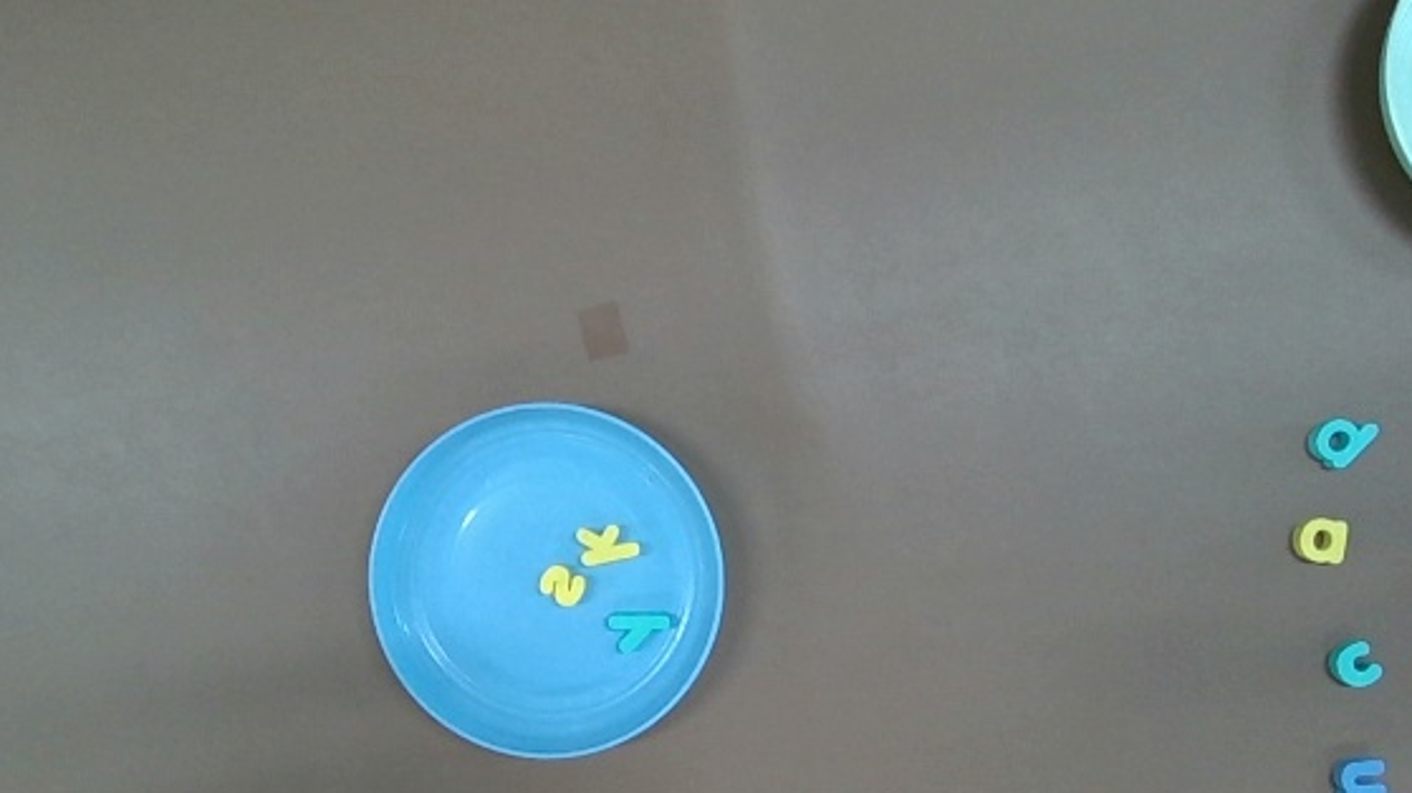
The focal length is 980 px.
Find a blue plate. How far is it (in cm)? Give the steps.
Location: (529, 675)
Endpoints: (370, 580), (723, 580)
Size in the image = 723 - 370 = 353 px
Physical size ~ 19.6 cm
Depth = focal length * physical size / size in the image = 980 * 19.6 / 353 = 54.4 cm
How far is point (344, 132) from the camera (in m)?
0.561
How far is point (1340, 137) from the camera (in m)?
0.534
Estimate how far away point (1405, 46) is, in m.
0.517
